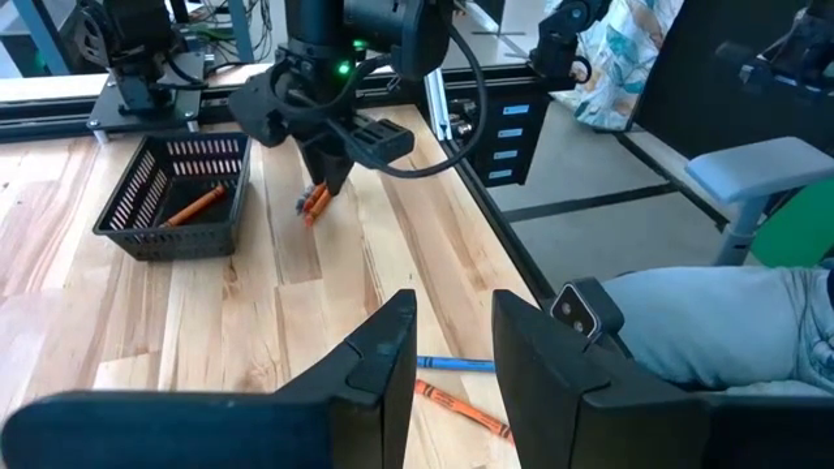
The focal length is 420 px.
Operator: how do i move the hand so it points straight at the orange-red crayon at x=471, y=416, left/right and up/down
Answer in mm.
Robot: 27 mm to the right, 170 mm down
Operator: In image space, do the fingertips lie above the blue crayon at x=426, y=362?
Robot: yes
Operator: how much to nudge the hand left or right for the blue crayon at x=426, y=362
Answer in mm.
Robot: 5 mm to the left
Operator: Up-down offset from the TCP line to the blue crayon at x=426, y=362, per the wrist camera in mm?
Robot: 151 mm down
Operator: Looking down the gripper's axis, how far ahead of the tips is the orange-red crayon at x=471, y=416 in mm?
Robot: 146 mm
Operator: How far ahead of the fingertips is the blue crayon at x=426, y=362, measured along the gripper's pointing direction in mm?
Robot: 183 mm
